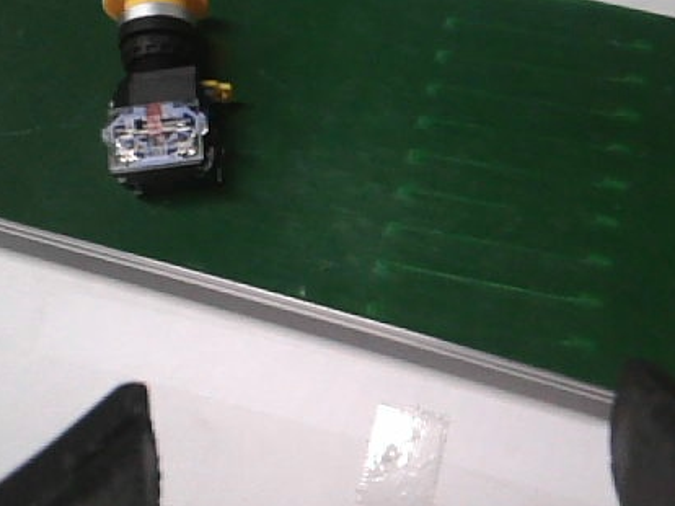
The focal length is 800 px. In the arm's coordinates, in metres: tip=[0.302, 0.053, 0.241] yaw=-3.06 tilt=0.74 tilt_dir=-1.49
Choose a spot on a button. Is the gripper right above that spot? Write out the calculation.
Button: at (155, 88)
Going straight down, the gripper lands at: (396, 503)
Offset right in the picture ≈ -0.085 m
Offset up in the picture ≈ 0.142 m
Picture right, in the arm's axes = (cos(yaw), sin(yaw)) = (cos(-3.06), sin(-3.06)) = (-0.997, -0.082)
Picture up, in the arm's axes = (-sin(yaw), cos(yaw)) = (0.082, -0.997)
Move = offset right * picture right + offset up * picture up = -0.085 * (-0.997, -0.082) + 0.142 * (0.082, -0.997) = (0.096, -0.135) m
New position = tip + move = (0.302, 0.053) + (0.096, -0.135) = (0.398, -0.082) m
Distance to move = sqrt(0.096^2 + (-0.135)^2) = 0.166 m
Lined up (within 0.02 m)? 0.166 >= 0.02, so no
